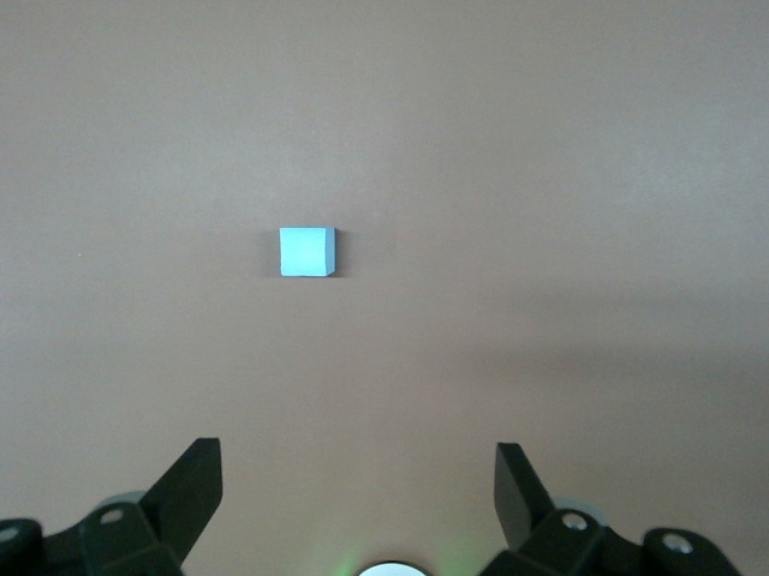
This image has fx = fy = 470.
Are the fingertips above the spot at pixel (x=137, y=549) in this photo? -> Yes.
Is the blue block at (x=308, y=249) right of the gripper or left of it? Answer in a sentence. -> Measured against the claw, the blue block at (x=308, y=249) lies left.
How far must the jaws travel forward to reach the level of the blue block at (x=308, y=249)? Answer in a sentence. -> In the gripper's forward direction, the gap from the tips to the blue block at (x=308, y=249) measures 42.6cm.
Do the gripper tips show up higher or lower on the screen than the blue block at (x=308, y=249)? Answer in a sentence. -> The gripper tips are lower in the image.
